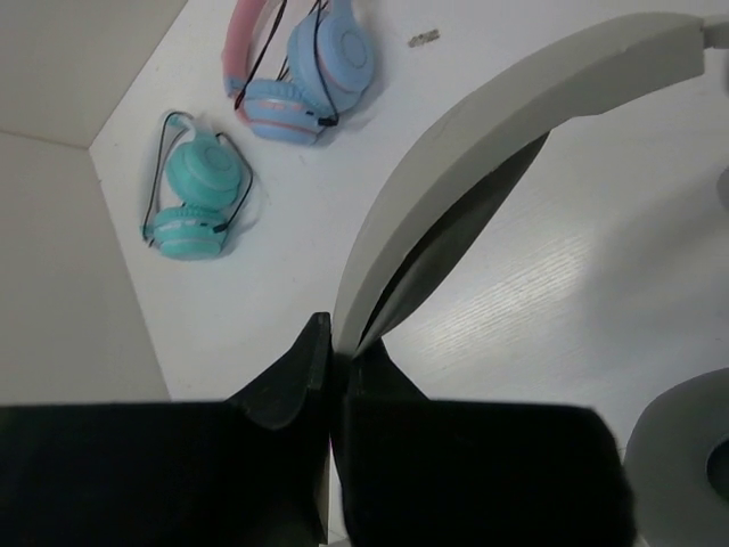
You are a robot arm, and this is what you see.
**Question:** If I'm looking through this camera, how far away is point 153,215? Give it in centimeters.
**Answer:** Around 62.3 cm.

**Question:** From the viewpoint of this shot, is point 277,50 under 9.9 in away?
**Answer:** No.

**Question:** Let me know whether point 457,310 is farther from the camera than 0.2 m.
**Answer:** Yes.

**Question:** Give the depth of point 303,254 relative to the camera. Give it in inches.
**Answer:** Around 19.6 in.

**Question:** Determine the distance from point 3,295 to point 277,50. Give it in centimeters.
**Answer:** Around 44.8 cm.

